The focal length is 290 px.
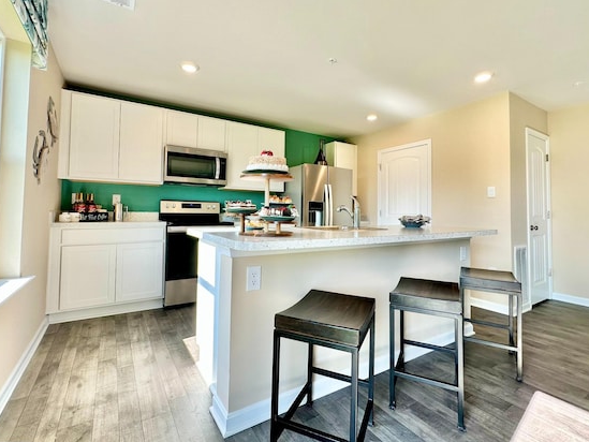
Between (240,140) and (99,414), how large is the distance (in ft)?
10.6

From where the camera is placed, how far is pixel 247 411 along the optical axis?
1466mm

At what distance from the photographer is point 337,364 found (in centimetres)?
179

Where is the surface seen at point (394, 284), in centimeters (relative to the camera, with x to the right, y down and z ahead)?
(73, 47, 208)

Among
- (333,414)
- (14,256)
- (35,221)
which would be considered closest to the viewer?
(333,414)

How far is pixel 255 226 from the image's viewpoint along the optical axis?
1.62 m

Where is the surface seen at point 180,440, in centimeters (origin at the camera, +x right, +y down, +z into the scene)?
(-55, 106, 137)

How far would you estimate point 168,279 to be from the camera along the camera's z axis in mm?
3218

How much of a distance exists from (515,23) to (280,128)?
10.4 ft

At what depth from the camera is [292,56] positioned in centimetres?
253

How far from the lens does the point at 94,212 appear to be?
10.0 ft

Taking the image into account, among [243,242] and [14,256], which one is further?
[14,256]

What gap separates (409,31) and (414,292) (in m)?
1.91

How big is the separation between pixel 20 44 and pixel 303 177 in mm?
3065

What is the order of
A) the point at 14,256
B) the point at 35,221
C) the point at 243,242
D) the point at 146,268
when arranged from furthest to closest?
the point at 146,268
the point at 35,221
the point at 14,256
the point at 243,242

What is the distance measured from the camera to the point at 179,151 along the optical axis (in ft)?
11.2

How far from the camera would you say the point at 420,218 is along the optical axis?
96.2 inches

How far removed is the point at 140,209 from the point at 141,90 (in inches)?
54.1

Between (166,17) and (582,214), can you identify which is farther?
(582,214)

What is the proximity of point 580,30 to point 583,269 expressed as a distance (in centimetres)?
283

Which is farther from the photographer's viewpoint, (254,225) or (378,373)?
(378,373)

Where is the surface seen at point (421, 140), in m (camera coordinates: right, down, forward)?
(1.79, -1.14, 4.06)

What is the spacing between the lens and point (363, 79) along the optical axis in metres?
2.95
